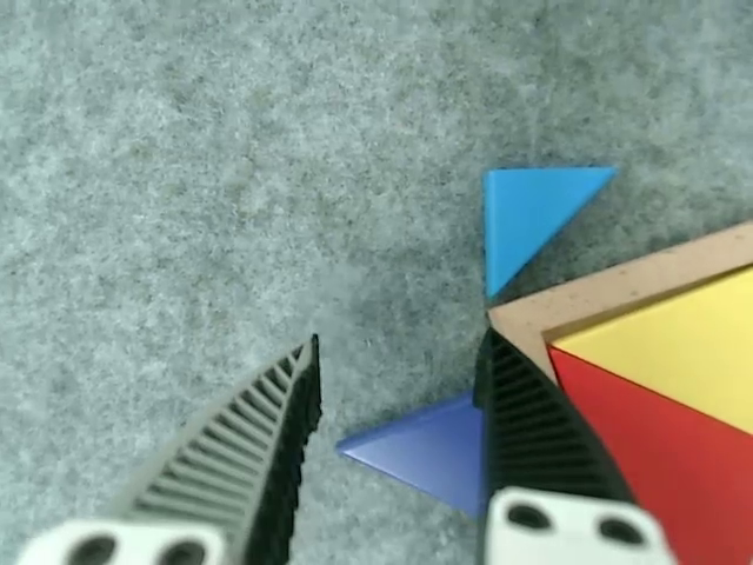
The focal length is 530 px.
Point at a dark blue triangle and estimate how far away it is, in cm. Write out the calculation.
Position in the image: (430, 454)
Edge pixels: (405, 482), (444, 401)
Span in the image = sqrt((444 - 405)**2 + (482 - 401)**2) = 90 px
Physical span ~ 2.4 cm
Depth = focal length * physical span / span in the image = 530 * 2.4 / 90 = 14.1 cm
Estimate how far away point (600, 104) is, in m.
0.156
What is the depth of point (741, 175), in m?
0.153
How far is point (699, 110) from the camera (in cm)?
15.4
